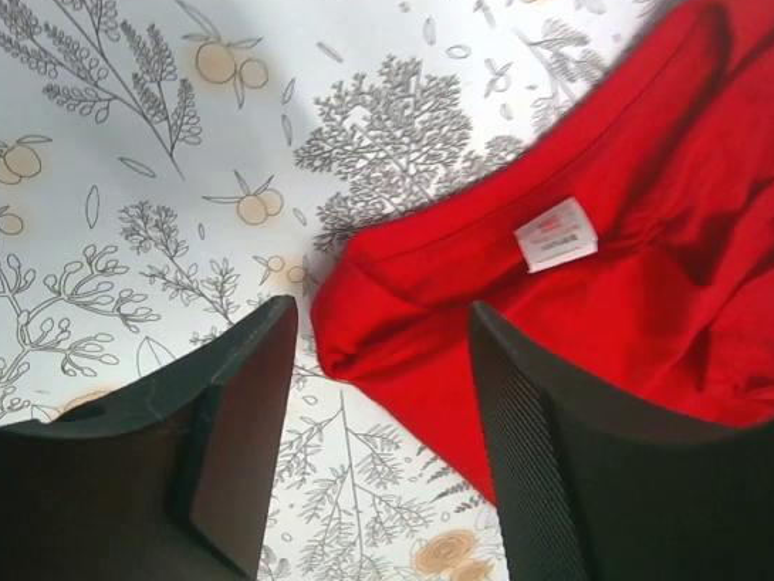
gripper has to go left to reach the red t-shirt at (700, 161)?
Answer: Nope.
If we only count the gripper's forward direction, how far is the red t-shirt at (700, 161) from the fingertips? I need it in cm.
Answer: About 8.3 cm.
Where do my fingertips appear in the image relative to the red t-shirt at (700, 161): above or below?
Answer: Below.
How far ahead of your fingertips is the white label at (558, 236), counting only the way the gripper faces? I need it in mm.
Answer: About 50 mm.
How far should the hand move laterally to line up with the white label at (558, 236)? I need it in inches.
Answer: Right by 2.6 in.
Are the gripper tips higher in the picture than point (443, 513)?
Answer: Yep.
